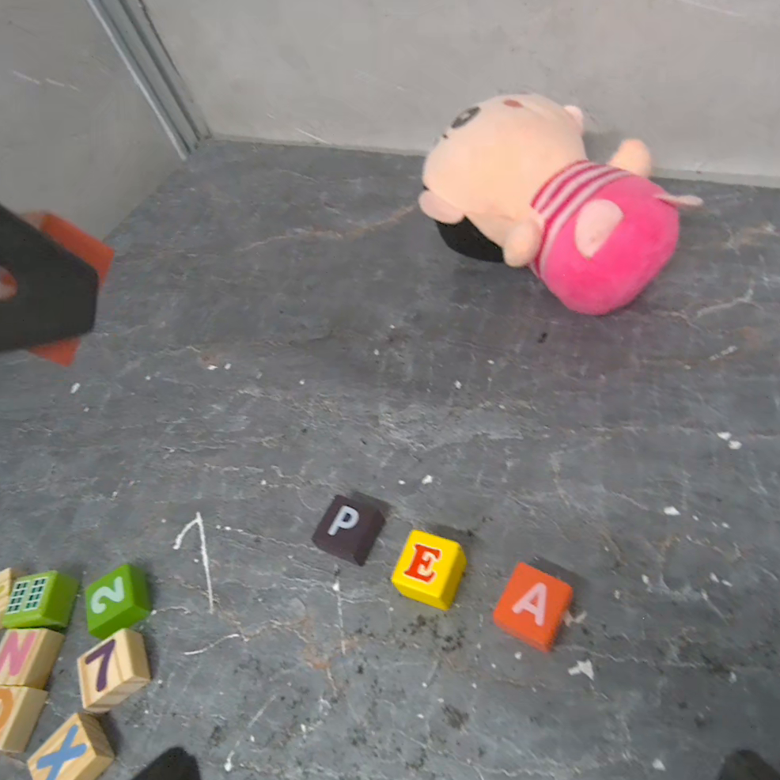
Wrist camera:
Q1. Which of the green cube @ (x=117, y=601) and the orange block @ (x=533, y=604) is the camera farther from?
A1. green cube

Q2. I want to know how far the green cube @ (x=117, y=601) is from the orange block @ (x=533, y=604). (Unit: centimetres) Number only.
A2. 23.8

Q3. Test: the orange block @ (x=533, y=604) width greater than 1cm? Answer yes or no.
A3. Yes

